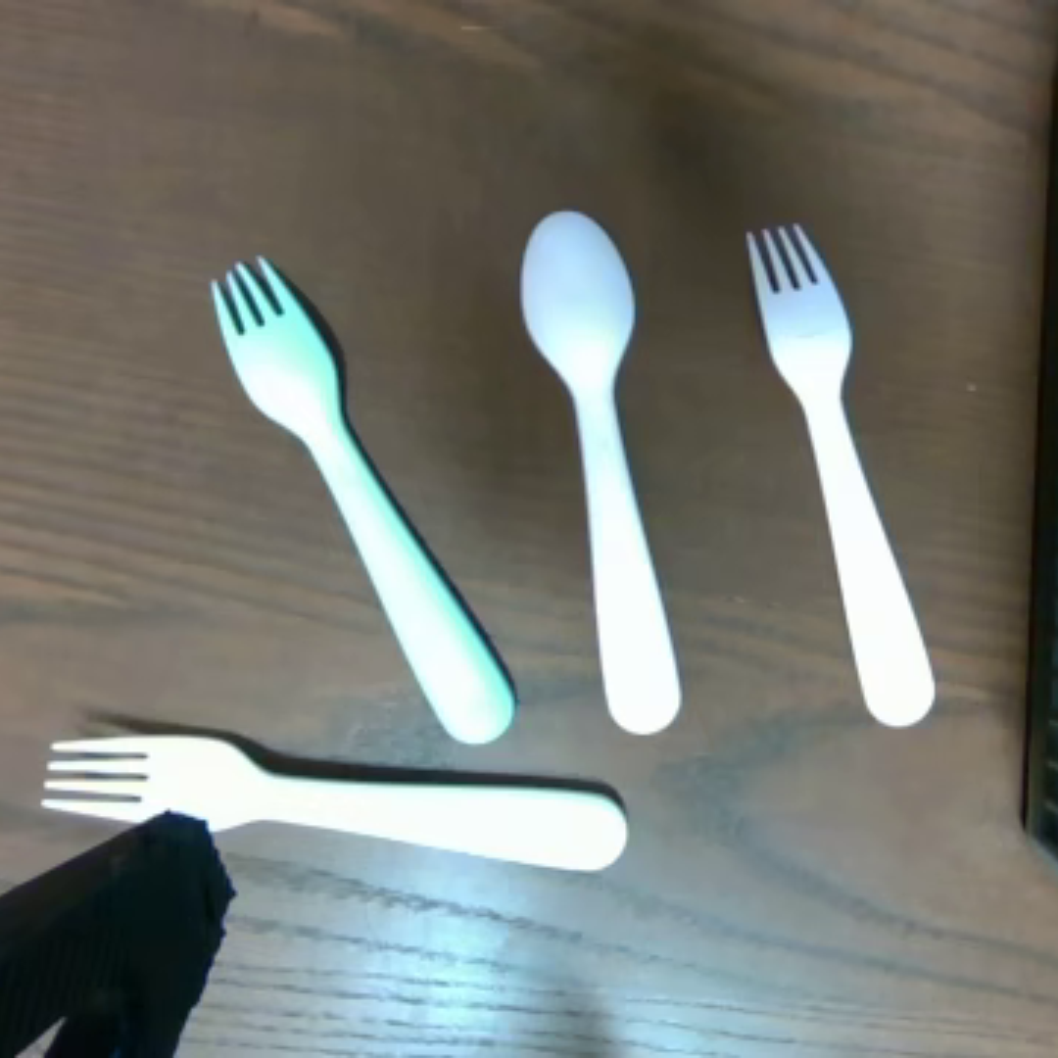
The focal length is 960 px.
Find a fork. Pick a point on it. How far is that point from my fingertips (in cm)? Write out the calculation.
Where the fingertips would meet: pixel (646, 869), depth ≈ 9.5 cm
Fork: pixel (803, 310), depth ≈ 29.4 cm
Forward = object depth - fingertip depth = 29.4 - 9.5 = 19.9 cm
Right of the fingertips ≈ 4.6 cm
Down from the fingertips ≈ -10.2 cm
Total distance = √(forward² + right² + down²) = √(19.9² + 4.6² + (-10.2)²) = 22.8 cm
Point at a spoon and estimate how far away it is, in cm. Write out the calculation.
Pixel: (574, 280)
Edge pixels: (567, 211), (629, 731)
Span in the image = √((629 - 567)² + (731 - 211)²) = 524 px
True span ≈ 16.0 cm
Distance = focal length · true span / span in the image = 960 · 16.0 / 524 = 29.3 cm
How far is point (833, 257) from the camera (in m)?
0.303
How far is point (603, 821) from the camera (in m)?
0.282
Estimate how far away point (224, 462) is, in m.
0.281
